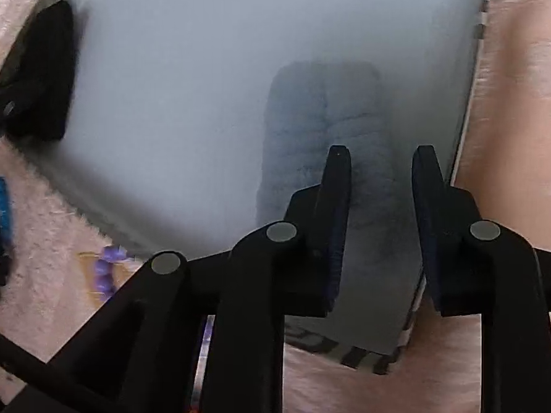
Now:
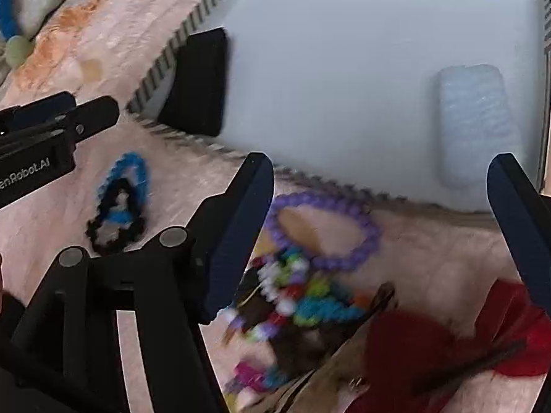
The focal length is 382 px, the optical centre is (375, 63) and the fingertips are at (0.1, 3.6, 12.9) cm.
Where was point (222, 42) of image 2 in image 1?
[68, 18]
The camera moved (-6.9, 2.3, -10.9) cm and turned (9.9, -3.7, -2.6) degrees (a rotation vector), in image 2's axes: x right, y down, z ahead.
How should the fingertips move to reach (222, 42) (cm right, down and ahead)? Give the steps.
Same point in image 1: (68, 18)
Lens distortion: too large to triangulate
Depth by eye ≈ 33.1 cm
Right of the camera ≈ -14.0 cm
Down from the camera ≈ -1.9 cm
Offset = (right, down, depth) − fingertips = (-14.0, -1.9, 33.1) − (0.1, 3.6, 12.9) = (-14.1, -5.5, 20.2) cm
If I closed now, would that point be between the fingertips? no
